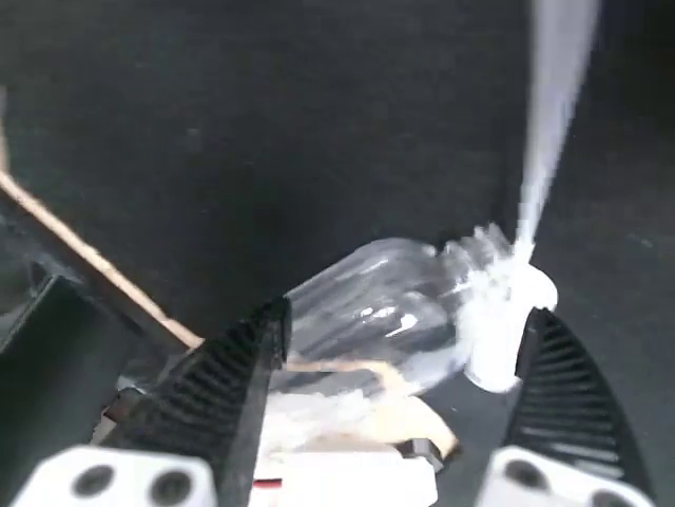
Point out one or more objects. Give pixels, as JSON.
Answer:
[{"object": "clear bottle", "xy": [369, 306]}]

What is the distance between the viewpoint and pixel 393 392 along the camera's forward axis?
181 millimetres

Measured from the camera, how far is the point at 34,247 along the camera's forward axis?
5.63 inches

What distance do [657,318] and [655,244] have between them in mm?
32

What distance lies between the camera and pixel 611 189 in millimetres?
129

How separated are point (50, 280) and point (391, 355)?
0.113 m

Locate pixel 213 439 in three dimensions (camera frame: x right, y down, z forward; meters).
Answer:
(-0.021, 0.035, 0.087)

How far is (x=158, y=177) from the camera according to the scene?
0.426ft

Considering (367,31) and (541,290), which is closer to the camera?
(367,31)

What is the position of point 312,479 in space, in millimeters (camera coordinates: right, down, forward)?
(-8, 95, 197)

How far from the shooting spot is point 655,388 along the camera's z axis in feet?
0.584

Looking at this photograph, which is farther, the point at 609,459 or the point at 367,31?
the point at 367,31

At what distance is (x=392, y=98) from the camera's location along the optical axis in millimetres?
115

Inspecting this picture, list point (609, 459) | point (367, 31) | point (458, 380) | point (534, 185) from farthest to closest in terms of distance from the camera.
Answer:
point (458, 380) > point (534, 185) > point (367, 31) > point (609, 459)

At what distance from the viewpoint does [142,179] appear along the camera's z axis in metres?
0.130

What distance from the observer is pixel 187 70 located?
113 millimetres

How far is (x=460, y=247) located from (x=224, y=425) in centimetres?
8.4
